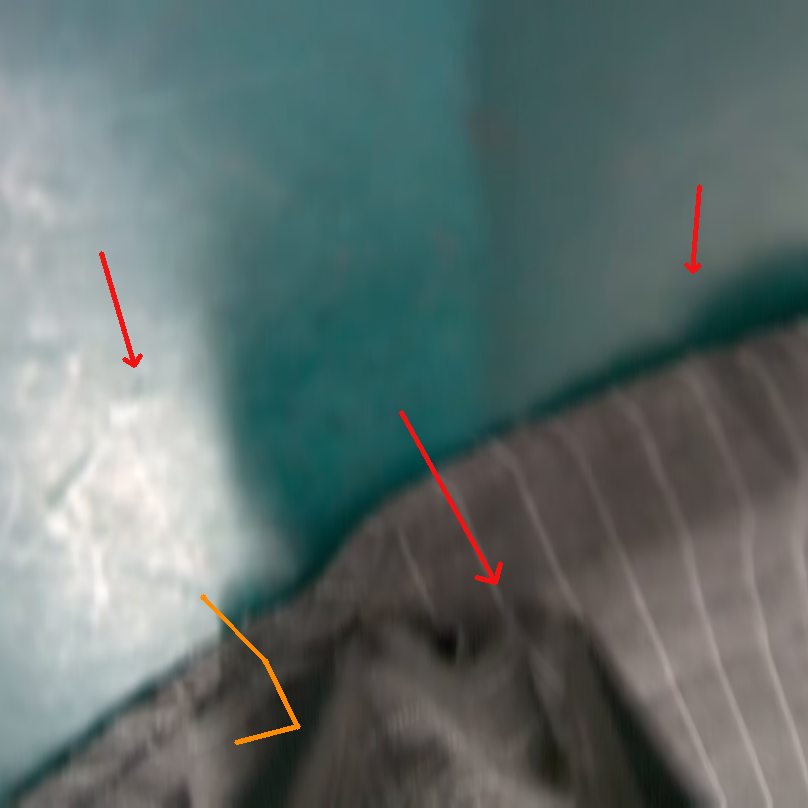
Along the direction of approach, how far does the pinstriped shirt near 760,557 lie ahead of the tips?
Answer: 1.1 centimetres
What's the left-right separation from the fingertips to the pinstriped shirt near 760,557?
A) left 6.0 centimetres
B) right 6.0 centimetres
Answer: B
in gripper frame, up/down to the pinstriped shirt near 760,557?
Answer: Up 1.3 centimetres
